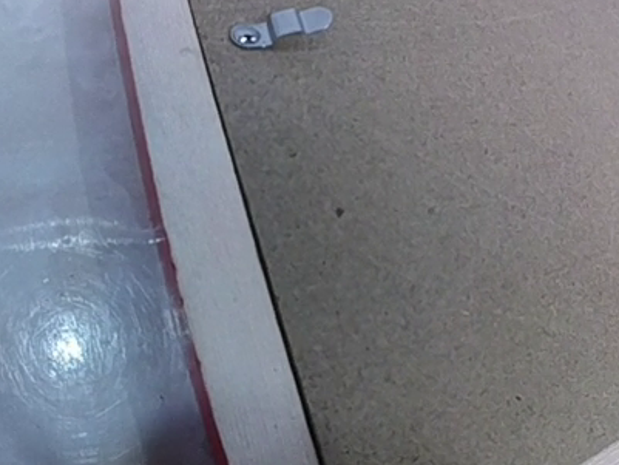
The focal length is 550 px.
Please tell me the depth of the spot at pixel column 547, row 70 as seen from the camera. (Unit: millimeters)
Around 161 mm
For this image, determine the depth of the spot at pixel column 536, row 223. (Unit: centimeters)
Around 14 cm
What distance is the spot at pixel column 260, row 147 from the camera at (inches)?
Around 5 in
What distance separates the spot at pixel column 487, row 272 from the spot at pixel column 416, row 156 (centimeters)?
Around 3 cm
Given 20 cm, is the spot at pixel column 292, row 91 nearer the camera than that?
Yes
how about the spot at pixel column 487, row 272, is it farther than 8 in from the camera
No
